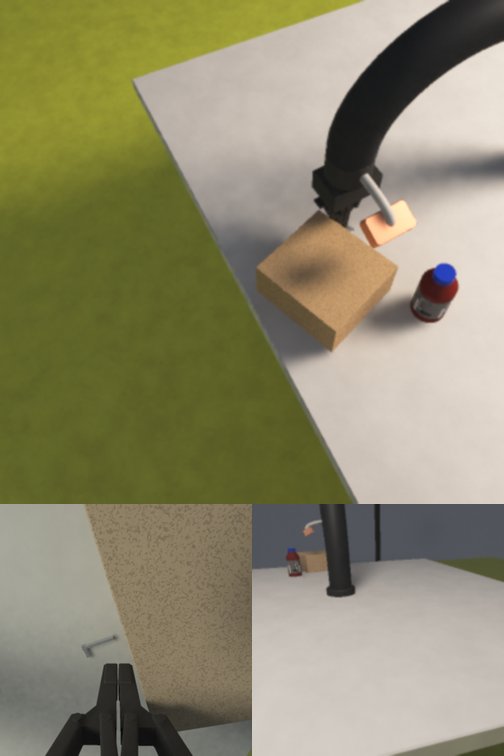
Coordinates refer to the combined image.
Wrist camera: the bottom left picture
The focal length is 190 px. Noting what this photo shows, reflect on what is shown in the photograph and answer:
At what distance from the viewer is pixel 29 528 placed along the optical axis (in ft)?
0.449

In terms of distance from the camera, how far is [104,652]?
0.185 meters

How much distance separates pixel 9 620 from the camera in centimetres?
16.8

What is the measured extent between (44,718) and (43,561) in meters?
0.184

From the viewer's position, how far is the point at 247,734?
24.0 cm

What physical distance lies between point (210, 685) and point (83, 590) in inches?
4.58

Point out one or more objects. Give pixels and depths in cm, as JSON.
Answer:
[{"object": "hex key", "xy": [94, 644], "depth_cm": 17.6}, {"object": "box", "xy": [198, 605], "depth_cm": 8.7}]

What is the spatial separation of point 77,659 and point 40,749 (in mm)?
163

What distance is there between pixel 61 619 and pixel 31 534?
2.81 inches

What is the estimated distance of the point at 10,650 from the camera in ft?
0.599

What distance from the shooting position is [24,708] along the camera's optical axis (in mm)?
218

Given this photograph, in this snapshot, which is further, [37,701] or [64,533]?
[37,701]

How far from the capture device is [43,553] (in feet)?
0.474

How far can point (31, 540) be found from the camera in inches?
5.52

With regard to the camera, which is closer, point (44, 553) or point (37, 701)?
point (44, 553)

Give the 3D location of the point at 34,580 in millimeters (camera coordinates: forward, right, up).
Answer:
(153, -76, 41)

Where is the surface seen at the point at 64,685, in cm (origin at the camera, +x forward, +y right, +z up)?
(20.4, -6.8, -6.2)
